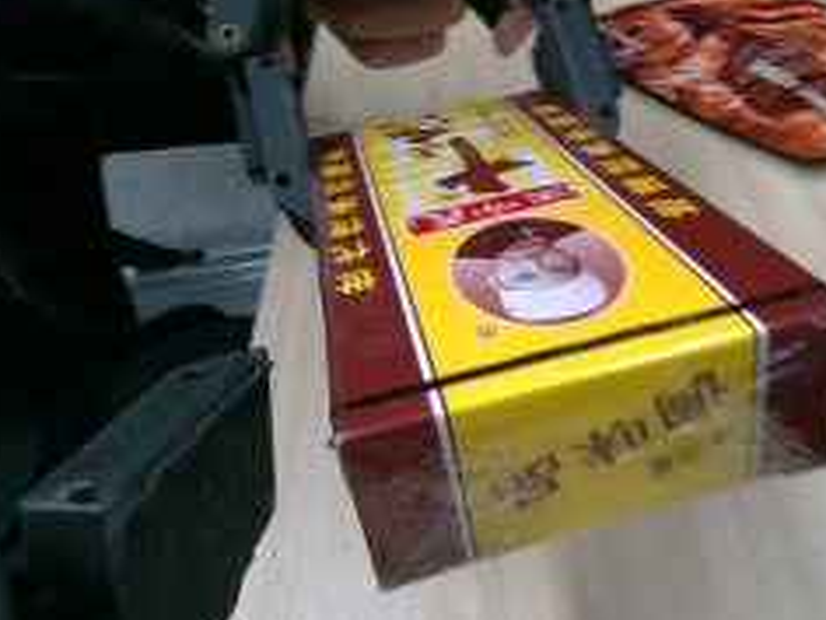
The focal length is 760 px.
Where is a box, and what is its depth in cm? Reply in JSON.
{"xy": [586, 348], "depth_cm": 8.6}
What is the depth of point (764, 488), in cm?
20.5
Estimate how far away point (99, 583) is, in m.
0.061
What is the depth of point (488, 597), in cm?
19.6
